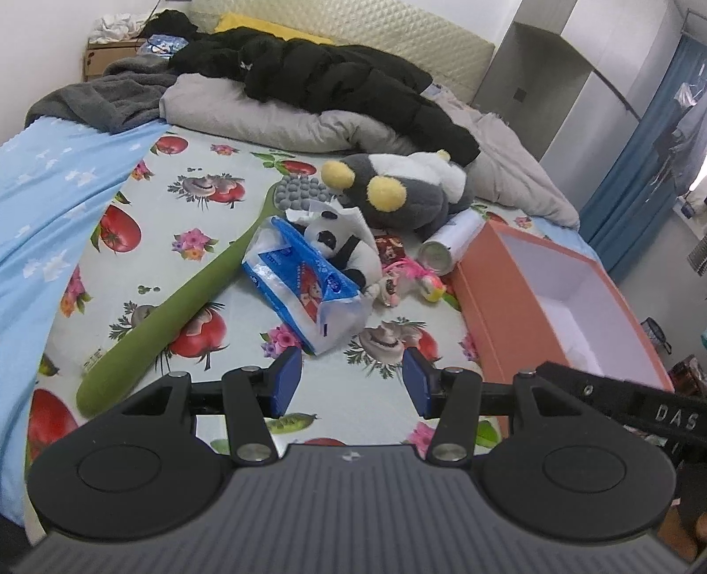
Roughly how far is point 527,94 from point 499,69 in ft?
1.01

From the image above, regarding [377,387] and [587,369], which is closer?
[377,387]

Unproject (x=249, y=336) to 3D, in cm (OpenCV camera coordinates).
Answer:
(-10.7, 6.0, 32.7)

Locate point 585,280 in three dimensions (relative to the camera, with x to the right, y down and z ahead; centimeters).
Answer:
(46.2, 0.4, 54.1)

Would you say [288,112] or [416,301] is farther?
[288,112]

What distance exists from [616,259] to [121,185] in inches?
105.13

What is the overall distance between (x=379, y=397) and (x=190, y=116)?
637mm

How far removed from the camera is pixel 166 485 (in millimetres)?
43

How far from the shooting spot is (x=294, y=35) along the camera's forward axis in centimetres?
138.2

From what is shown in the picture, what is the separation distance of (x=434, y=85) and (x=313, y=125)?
2.660 feet

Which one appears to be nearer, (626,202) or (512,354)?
(512,354)

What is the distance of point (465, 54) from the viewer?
1616mm

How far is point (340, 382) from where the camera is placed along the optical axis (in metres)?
0.32

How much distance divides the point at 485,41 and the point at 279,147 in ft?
5.98

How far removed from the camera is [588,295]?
529mm

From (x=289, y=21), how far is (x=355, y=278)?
1.77 m

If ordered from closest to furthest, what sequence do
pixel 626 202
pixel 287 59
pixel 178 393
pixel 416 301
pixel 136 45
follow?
1. pixel 178 393
2. pixel 416 301
3. pixel 287 59
4. pixel 136 45
5. pixel 626 202

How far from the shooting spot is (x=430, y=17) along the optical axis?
1.44 m

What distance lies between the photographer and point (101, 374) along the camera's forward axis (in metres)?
0.21

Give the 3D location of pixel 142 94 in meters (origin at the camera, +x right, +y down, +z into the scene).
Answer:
(-0.519, -0.453, 0.599)

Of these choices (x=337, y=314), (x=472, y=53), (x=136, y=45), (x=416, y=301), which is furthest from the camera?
(x=472, y=53)

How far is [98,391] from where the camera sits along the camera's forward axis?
0.20 metres

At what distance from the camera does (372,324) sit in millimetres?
396
